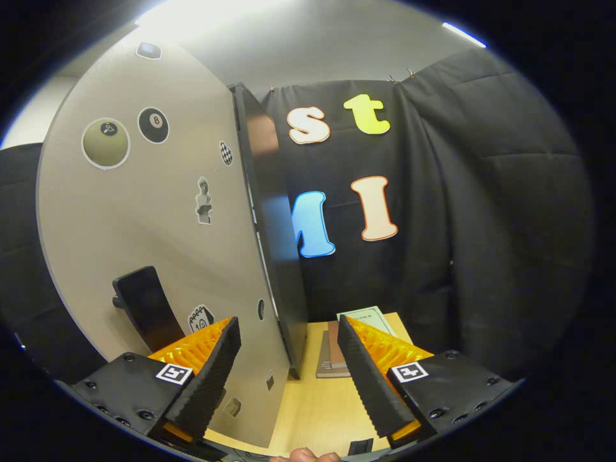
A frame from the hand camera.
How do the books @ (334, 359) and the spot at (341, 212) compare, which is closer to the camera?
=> the books @ (334, 359)
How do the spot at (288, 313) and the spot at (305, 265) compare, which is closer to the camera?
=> the spot at (288, 313)
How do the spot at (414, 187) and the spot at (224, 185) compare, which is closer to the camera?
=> the spot at (224, 185)
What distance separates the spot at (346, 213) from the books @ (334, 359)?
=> 0.631 m
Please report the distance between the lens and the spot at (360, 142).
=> 0.823 m
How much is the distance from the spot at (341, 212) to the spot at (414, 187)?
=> 0.366 m
